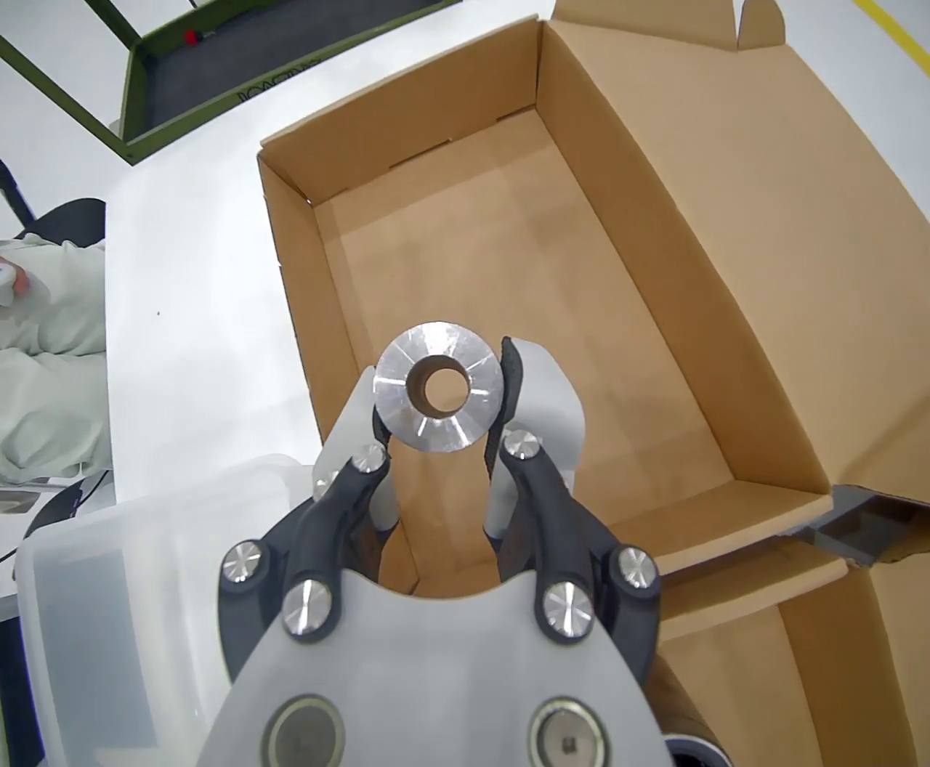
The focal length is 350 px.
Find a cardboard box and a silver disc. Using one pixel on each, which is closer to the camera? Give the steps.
Cardboard box: pixel (634, 187), depth: about 19.6 cm
Silver disc: pixel (431, 347), depth: about 10.5 cm
Compare the depths: 10.5 < 19.6
Closer: silver disc
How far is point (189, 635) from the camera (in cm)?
24.4
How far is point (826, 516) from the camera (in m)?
0.141
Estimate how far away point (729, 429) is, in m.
0.188
